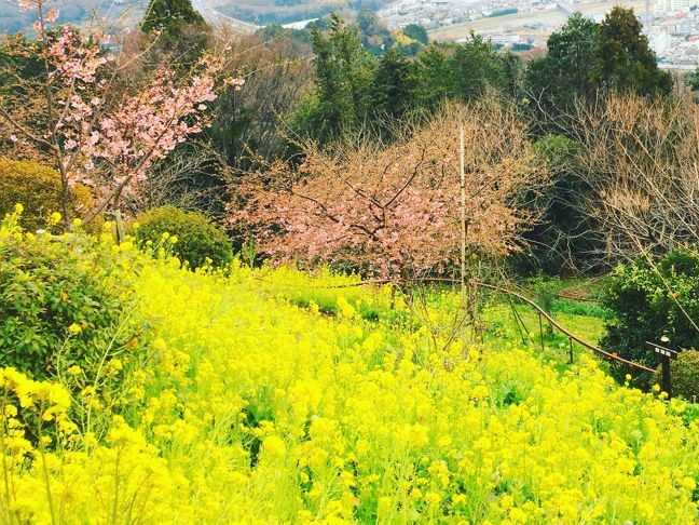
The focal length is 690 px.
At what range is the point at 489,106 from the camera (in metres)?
22.0

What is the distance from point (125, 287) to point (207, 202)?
1726 cm

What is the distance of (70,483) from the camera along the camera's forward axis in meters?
2.01

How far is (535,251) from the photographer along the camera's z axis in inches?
963

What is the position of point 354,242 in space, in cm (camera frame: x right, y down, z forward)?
(8, -35, 1206)

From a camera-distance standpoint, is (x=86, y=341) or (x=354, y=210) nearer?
(x=86, y=341)

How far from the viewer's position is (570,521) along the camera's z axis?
3.13 m

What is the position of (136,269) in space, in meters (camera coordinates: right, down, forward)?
(-1.45, 0.05, 4.68)

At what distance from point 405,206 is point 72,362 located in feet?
32.5

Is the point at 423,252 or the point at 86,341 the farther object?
the point at 423,252

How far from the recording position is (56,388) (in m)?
2.09

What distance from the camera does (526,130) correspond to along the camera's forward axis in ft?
78.6

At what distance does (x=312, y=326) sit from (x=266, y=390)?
9.86 feet

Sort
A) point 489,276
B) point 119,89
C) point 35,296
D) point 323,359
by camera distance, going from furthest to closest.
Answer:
1. point 119,89
2. point 489,276
3. point 323,359
4. point 35,296

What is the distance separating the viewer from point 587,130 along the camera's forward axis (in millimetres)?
20734

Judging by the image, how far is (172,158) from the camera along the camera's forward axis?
20.1m

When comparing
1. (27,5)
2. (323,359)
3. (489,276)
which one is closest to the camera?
(323,359)

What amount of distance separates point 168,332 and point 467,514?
2464mm

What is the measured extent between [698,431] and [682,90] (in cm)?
2344

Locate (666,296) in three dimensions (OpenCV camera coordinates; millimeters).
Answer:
(5203, 558, 11344)

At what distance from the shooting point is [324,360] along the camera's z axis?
518 cm

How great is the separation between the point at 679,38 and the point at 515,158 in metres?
23.4

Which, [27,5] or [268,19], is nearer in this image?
[27,5]
